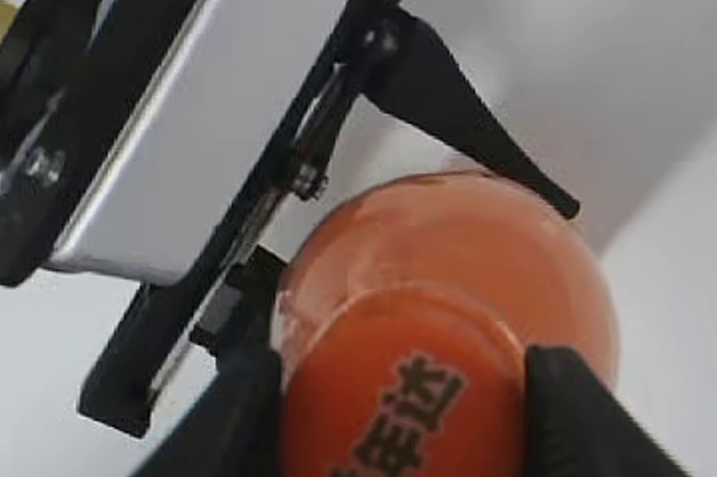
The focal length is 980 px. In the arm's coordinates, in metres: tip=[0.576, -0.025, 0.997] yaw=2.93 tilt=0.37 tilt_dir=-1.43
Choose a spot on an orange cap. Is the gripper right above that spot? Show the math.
Orange cap: at (402, 448)
Where the gripper would land: (406, 426)
Error right in the image ≈ 0.001 m
Error up in the image ≈ 0.000 m
Image right, in the arm's axes = (cos(yaw), sin(yaw)) = (cos(2.93), sin(2.93)) = (-0.978, 0.210)
Image up, in the arm's axes = (-sin(yaw), cos(yaw)) = (-0.210, -0.978)
Move = error right × image right + error up × image up = 0.001 × (-0.978, 0.210) + 0.000 × (-0.210, -0.978) = (-0.001, 0.000) m
Goal = tip + move = (0.576, -0.025) + (-0.001, 0.000) = (0.575, -0.025) m
Distance to move = √((-0.001)² + 0.000²) = 0.001 m
Lined up (within 0.02 m)? 0.001 < 0.02, so yes
